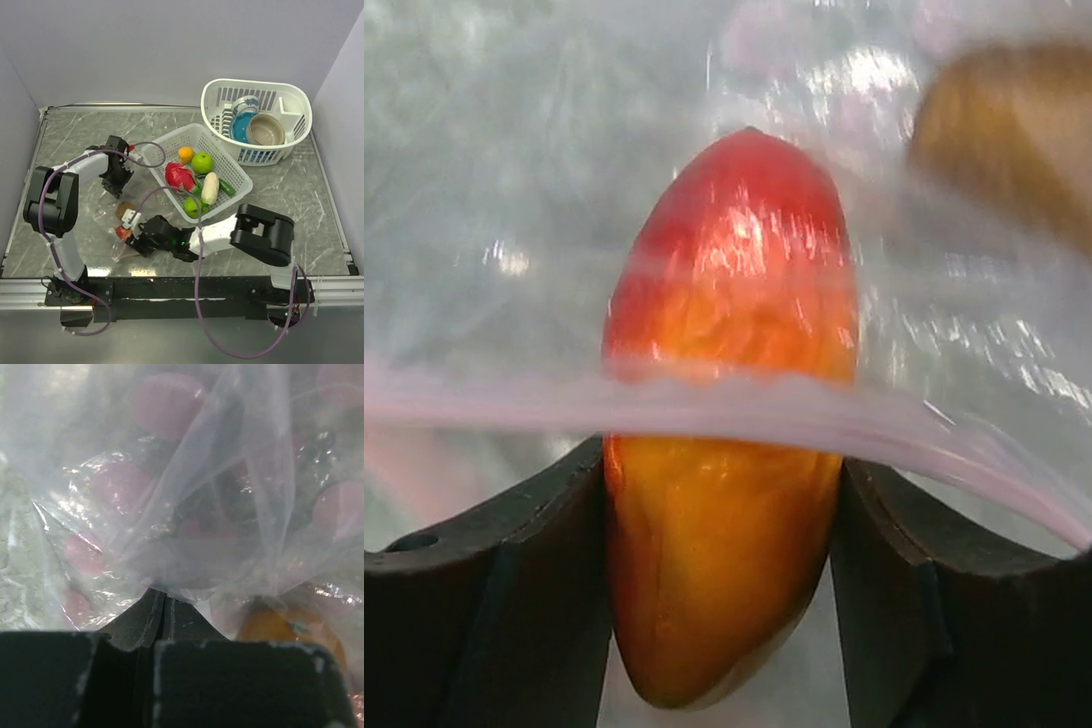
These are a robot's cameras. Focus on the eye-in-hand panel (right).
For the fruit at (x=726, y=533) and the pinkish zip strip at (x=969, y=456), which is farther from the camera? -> the pinkish zip strip
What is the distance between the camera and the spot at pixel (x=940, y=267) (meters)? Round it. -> 0.17 meters
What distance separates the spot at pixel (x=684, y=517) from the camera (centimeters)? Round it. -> 10 centimeters
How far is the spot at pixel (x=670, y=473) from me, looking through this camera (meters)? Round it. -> 0.10 meters
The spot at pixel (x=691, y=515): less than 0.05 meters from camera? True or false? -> false
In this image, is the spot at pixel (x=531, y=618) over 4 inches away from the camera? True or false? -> false
